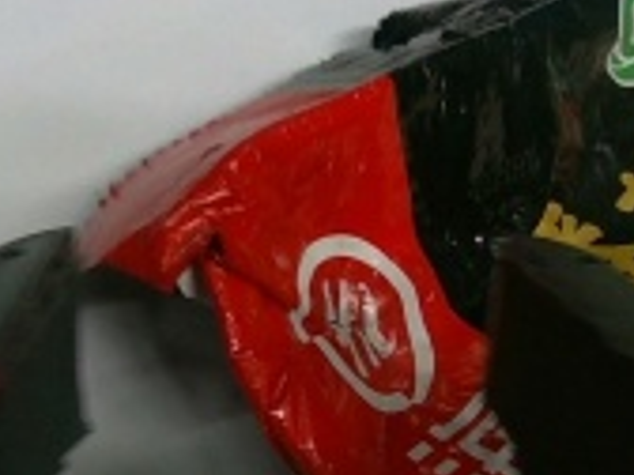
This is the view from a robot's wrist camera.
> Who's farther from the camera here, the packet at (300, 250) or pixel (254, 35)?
pixel (254, 35)
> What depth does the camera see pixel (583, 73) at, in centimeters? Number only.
15.4
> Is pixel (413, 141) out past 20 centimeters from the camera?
No
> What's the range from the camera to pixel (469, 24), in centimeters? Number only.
14.4
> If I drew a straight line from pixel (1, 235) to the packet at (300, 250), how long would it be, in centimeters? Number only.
4.8
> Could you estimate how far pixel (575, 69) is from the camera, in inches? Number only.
6.0
